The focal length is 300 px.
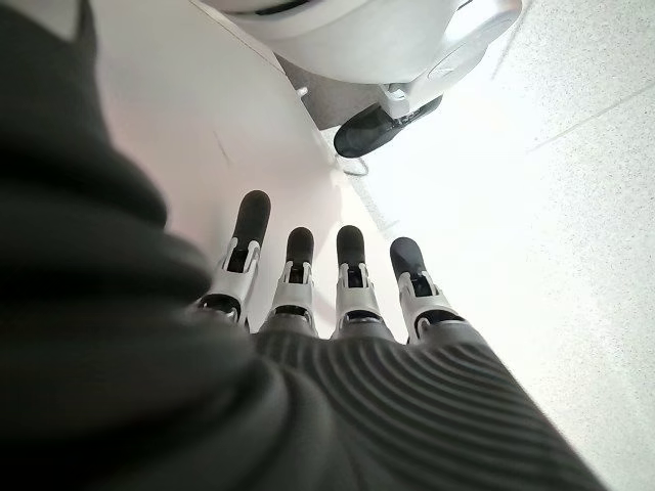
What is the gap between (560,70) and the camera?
16.52 inches

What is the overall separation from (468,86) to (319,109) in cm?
22.4

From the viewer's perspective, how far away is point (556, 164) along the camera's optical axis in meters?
0.451

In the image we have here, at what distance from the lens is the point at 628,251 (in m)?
0.451

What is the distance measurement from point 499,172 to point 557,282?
0.203 metres

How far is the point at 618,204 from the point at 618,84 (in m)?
0.167

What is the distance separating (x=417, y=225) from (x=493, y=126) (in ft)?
0.599

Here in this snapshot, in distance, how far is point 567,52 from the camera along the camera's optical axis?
16.22 inches

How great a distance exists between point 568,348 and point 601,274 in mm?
134

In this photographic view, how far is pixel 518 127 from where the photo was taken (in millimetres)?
451

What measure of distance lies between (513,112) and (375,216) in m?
0.248

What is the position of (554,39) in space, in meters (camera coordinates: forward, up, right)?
(0.412, 0.288, 0.347)

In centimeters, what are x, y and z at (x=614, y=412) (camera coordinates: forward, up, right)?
(51.1, -28.5, 54.0)

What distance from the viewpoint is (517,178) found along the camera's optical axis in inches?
18.46

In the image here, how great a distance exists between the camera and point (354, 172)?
1.732 ft

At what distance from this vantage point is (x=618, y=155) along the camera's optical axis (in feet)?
1.399

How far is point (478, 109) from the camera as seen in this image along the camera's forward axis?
45.9 centimetres

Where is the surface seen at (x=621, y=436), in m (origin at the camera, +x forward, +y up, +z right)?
(0.518, -0.333, 0.566)
